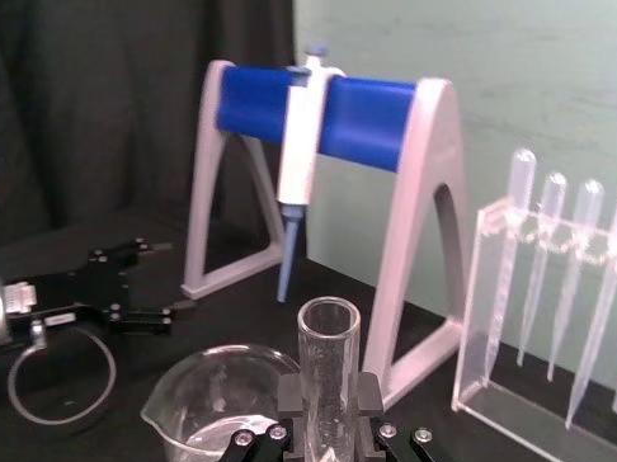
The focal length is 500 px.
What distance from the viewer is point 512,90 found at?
0.730 metres

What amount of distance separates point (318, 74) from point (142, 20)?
1.694 feet

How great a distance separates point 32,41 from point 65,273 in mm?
476

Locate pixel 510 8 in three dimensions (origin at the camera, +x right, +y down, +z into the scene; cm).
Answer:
(27.8, -30.7, 69.6)

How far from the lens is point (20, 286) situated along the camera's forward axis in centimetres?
40.8

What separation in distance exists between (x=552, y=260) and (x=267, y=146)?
0.525 metres

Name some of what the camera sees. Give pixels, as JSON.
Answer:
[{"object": "tube", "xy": [330, 342]}]

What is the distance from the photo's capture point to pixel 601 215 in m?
0.701

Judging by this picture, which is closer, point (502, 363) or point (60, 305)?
point (60, 305)

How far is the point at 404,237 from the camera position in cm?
39.4

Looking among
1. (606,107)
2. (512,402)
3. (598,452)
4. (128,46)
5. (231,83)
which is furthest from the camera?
(128,46)

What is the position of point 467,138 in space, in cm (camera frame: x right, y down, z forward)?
(25.1, -14.5, 79.9)

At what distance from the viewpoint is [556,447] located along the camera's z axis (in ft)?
1.334

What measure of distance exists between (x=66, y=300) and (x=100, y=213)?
0.507m

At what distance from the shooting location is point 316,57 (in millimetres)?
430

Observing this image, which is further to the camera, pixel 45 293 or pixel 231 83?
pixel 231 83

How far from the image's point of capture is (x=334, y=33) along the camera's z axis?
912mm

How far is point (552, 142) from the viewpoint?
71.5 centimetres
